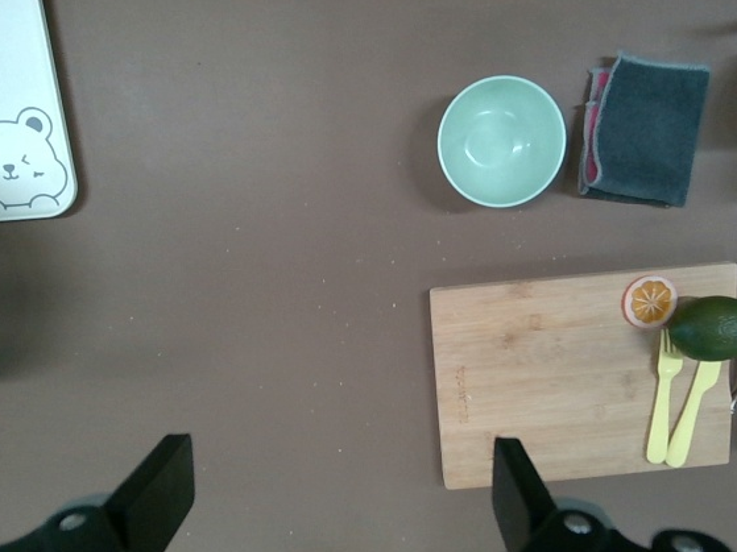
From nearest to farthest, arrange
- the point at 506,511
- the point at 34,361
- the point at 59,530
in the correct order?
the point at 59,530 → the point at 506,511 → the point at 34,361

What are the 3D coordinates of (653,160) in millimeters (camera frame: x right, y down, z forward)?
(286, -117, 500)

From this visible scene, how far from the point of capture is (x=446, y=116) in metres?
0.467

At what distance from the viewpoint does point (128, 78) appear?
0.517m

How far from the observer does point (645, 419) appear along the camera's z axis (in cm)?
56.6

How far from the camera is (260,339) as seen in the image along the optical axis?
572mm

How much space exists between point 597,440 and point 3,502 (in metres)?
0.702

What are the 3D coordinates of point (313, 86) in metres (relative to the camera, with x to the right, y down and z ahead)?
(-0.056, -0.193, 0.515)

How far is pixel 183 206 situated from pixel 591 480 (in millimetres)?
558

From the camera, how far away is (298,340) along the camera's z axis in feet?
1.873

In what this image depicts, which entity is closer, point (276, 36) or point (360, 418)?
point (276, 36)

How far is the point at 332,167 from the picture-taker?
53.1 cm

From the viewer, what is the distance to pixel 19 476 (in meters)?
0.613

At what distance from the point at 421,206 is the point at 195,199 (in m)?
0.238

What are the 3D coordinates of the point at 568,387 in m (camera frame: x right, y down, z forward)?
(0.222, 0.124, 0.561)

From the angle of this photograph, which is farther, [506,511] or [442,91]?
[442,91]

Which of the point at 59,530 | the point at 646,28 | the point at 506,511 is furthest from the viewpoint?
the point at 646,28

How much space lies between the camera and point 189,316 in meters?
0.569

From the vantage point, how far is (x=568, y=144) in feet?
1.704

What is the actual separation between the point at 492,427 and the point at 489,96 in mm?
356

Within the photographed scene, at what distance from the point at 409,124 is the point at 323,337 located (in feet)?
0.811

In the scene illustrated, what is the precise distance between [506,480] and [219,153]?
1.570 ft

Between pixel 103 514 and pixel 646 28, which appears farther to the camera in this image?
pixel 646 28
